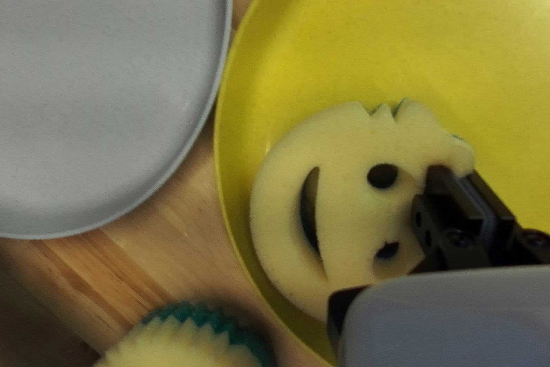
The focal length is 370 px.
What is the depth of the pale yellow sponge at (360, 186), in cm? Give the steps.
Physical size ≈ 10.6 cm
Edge pixels: (275, 286), (428, 109)
Size in pixels = √((428 - 275)² + (286 - 109)²) = 234 px
Depth = focal length × physical size / size in pixels = 370 × 10.6 / 234 = 16.8 cm
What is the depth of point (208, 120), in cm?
20.1
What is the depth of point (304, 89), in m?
0.188
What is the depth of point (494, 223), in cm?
11.7
